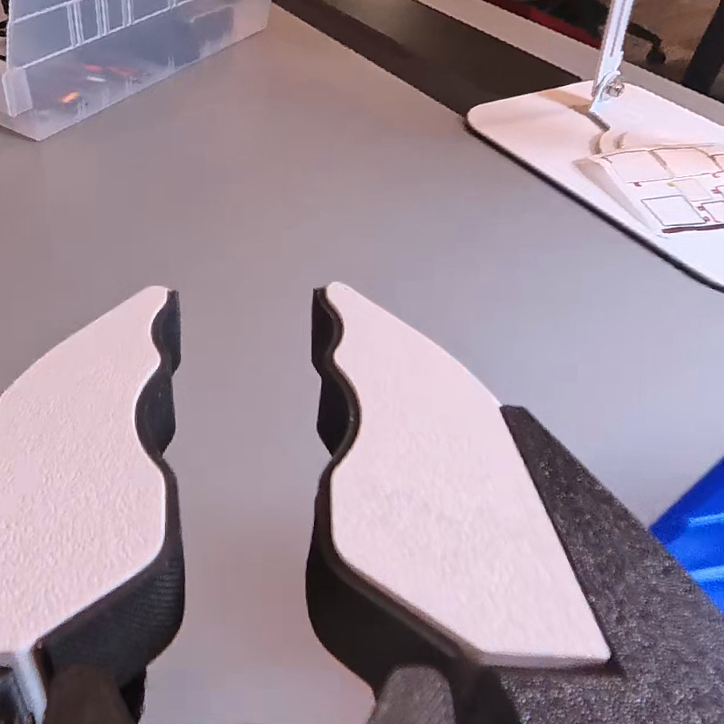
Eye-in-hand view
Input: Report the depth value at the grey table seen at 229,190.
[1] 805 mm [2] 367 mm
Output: 2
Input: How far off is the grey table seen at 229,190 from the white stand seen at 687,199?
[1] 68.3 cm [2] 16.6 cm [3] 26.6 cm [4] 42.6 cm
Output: 3
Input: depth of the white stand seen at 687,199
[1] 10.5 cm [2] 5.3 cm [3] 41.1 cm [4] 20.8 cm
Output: 3
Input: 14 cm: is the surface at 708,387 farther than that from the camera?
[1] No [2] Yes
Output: 2
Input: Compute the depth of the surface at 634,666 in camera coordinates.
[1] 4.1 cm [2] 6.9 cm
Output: 2
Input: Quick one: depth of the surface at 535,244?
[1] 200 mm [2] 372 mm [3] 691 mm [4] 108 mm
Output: 2
